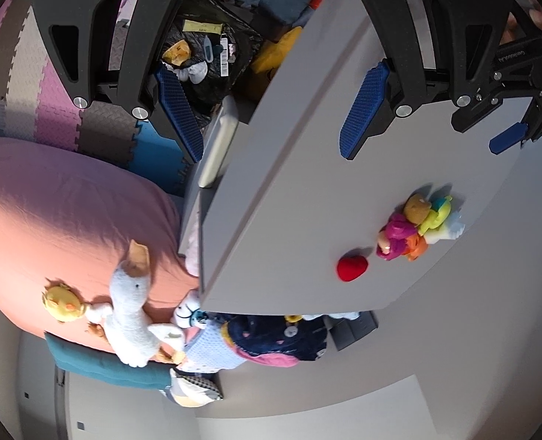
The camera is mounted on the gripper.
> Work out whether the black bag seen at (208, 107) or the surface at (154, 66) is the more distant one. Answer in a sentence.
I'd go with the black bag seen at (208, 107).
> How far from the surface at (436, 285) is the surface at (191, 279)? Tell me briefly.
roughly 71.8 centimetres
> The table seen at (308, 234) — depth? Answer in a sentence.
The table seen at (308, 234) sits about 24.9 centimetres away.
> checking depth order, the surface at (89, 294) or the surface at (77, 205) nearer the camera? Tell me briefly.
The surface at (77, 205).
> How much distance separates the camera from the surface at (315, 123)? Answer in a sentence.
The camera is 16.4 centimetres from the surface at (315, 123).
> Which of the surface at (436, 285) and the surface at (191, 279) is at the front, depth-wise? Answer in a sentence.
The surface at (436, 285) sits closer.
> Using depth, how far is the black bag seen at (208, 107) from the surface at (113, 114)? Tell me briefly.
43.9 centimetres or so.
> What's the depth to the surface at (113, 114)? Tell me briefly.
66.9 centimetres from the camera.
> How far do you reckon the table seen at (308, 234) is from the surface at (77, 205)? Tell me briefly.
Just about 75.9 centimetres.
